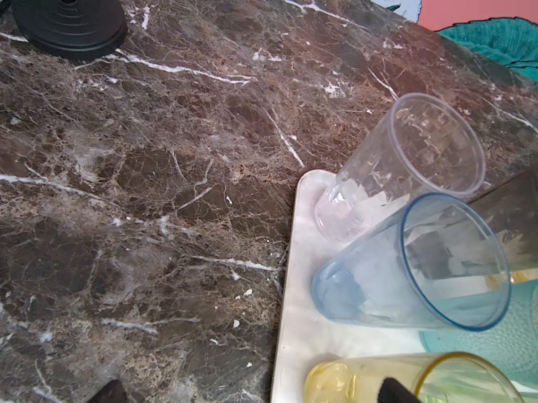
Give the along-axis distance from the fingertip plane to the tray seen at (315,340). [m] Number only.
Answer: 0.140
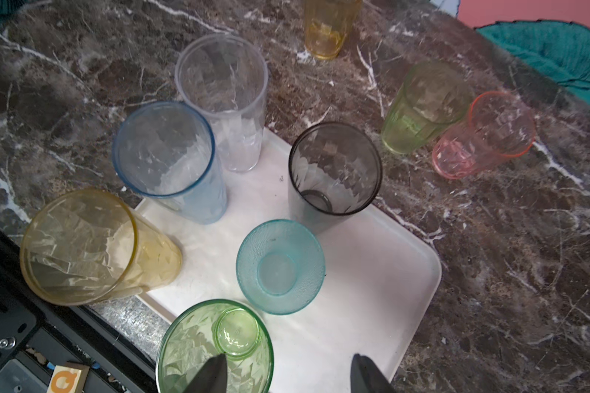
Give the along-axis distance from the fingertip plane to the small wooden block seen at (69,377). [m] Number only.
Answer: 0.121
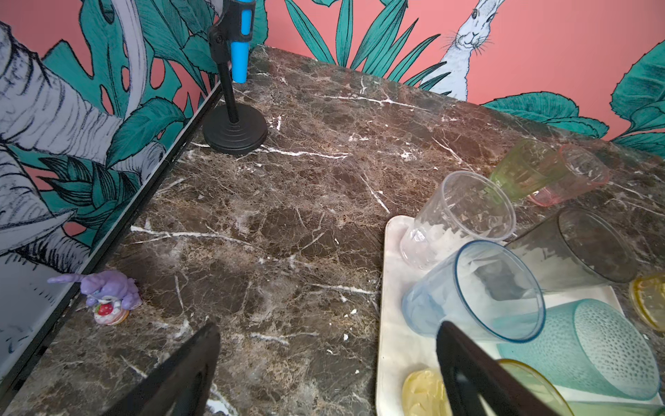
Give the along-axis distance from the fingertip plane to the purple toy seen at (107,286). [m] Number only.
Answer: 0.119
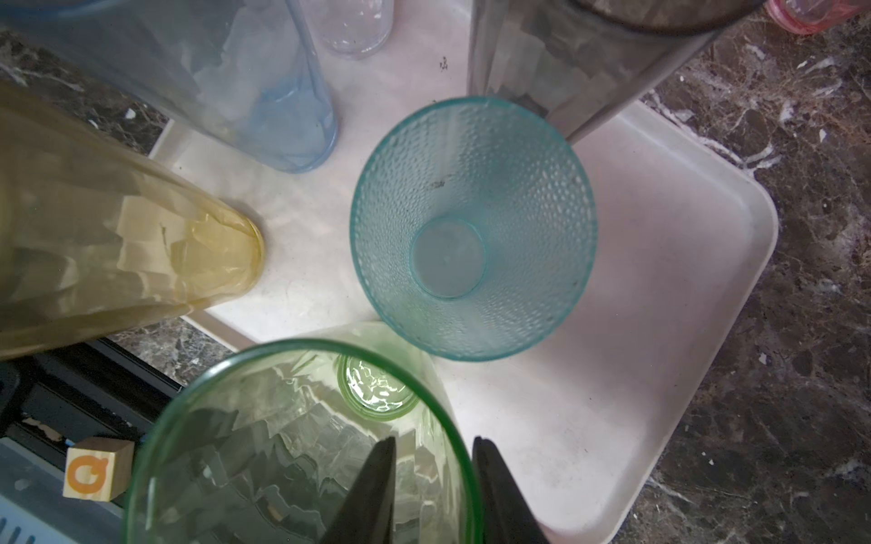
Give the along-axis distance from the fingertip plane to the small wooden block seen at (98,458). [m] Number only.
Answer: 0.068
